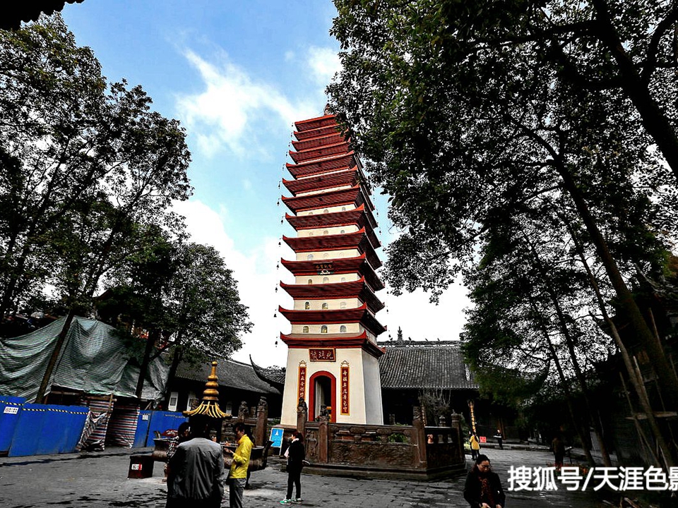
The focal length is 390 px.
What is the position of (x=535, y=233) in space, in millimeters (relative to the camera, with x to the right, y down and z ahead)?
(6405, -655, 12618)

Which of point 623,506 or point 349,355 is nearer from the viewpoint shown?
point 623,506

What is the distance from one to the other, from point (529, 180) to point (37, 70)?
42.1 ft

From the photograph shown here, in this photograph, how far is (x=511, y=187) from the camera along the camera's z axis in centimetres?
934

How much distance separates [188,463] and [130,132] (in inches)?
572

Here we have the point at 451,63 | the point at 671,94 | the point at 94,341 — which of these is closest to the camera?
the point at 451,63

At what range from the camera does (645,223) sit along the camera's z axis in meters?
8.51

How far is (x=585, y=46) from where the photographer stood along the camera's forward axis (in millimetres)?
7396

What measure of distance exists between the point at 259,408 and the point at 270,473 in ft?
11.8

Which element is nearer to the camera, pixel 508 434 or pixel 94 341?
pixel 94 341

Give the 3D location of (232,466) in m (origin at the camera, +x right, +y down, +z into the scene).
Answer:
(-1.69, 3.39, 6.24)

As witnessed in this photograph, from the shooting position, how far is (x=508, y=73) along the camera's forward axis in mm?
7815

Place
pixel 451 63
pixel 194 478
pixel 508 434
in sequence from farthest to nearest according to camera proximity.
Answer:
pixel 508 434
pixel 451 63
pixel 194 478

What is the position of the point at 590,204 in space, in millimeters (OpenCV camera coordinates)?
(6404, -1265, 9844)

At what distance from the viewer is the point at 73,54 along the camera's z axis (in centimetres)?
1134

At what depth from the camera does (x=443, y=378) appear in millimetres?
28442

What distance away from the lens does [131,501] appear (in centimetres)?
741

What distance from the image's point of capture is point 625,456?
15.6 m

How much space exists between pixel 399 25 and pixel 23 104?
10729 mm

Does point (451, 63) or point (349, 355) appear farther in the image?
point (349, 355)

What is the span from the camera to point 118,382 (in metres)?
19.3

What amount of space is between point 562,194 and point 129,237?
15510 millimetres

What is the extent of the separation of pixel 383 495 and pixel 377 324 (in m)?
13.8
